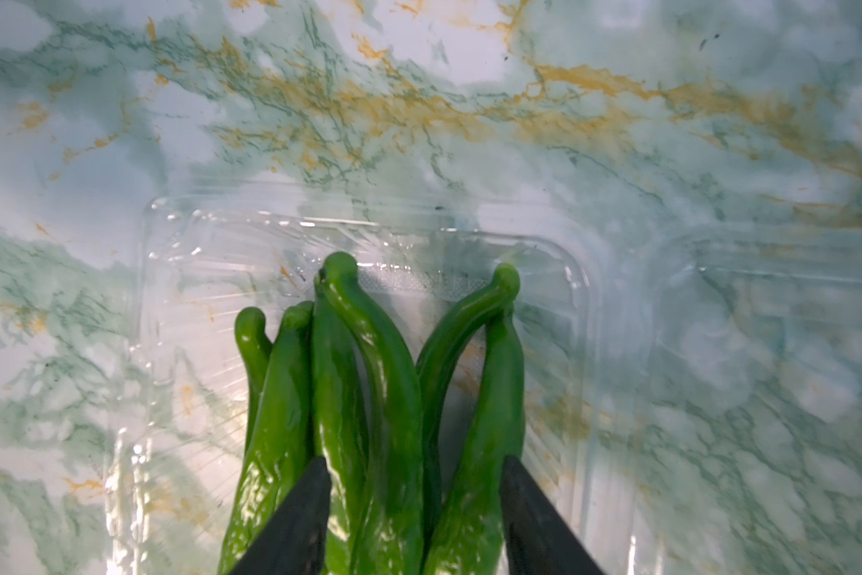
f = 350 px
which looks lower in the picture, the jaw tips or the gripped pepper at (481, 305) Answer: The jaw tips.
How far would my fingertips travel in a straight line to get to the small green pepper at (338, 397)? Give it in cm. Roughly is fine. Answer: 4
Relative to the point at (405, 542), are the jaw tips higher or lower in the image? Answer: Higher.
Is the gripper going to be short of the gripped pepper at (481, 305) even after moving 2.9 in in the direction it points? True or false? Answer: False.
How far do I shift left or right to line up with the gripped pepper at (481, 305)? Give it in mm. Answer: right by 29
